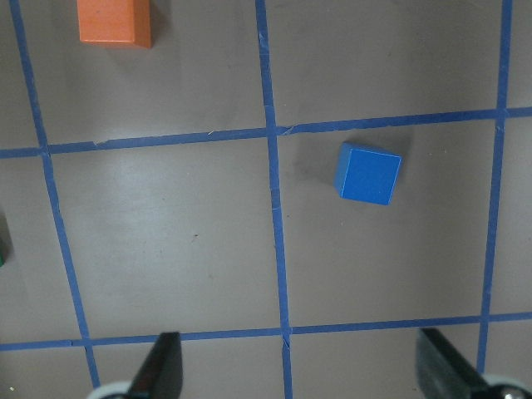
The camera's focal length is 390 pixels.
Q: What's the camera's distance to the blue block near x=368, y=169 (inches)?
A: 14.3
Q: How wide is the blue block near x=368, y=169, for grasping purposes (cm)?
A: 5.7
